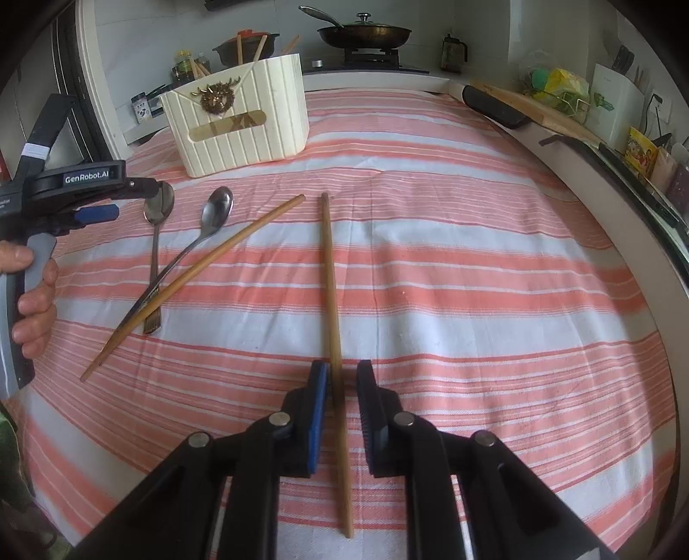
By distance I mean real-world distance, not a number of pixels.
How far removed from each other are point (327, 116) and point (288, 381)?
422 mm

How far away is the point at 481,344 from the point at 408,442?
8.7 cm

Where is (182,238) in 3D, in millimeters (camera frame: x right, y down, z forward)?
(-139, -52, 201)

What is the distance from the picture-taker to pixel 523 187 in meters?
0.23

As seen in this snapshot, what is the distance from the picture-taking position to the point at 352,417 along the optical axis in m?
0.11

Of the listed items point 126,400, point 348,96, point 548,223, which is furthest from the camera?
point 348,96

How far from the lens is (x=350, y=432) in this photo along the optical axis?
110 millimetres

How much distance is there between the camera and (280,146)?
25.9 cm

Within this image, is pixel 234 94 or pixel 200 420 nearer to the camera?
pixel 200 420

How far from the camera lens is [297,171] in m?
0.25

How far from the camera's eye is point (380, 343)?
5.35 inches

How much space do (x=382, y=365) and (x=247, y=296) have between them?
0.09m

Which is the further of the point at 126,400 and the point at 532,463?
the point at 126,400

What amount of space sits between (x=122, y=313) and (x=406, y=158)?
311mm

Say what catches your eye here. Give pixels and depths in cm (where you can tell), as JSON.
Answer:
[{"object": "red-and-white striped cloth", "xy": [473, 267], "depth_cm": 16.1}, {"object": "lidded frying pan", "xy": [364, 34]}, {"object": "long brown wooden chopstick", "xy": [329, 275], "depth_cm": 16.4}]

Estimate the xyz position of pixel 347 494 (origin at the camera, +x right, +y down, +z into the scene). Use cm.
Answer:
(0.3, 8.5, 9.1)

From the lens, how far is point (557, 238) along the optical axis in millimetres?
175

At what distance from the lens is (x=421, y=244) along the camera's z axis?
17.6 centimetres
